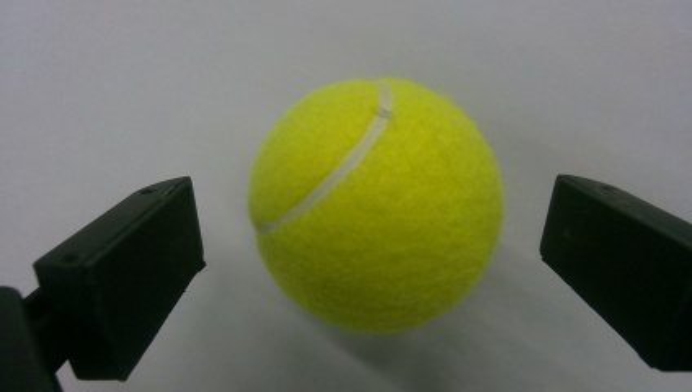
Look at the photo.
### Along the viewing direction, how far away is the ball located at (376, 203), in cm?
6.9 cm.

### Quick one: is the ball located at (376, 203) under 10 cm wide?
Yes.

